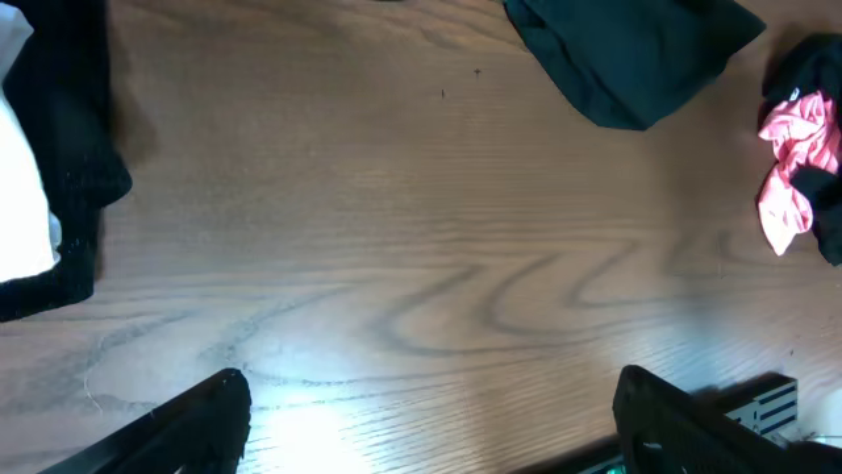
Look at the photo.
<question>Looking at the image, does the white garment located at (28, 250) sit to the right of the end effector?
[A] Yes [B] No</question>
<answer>B</answer>
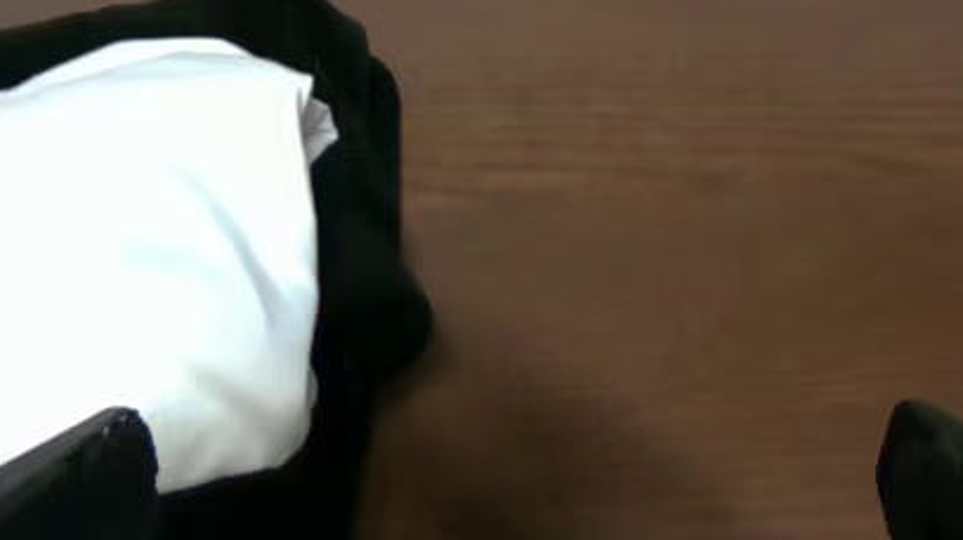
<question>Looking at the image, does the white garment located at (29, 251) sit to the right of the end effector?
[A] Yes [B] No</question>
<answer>B</answer>
